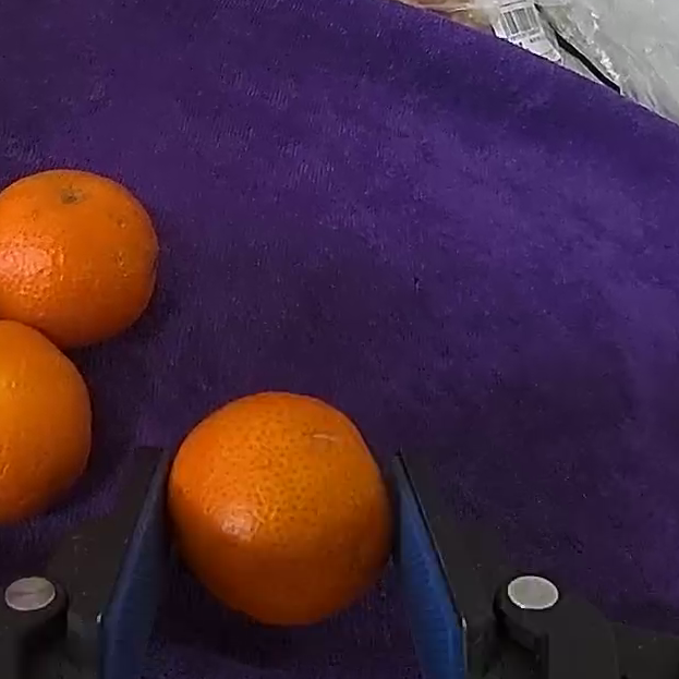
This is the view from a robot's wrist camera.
Measured side to side, is the large orange at (280,510) larger than 0.02 m?

yes

what is distance of the purple towel to the camera

Roughly 0.202 m from the viewpoint.

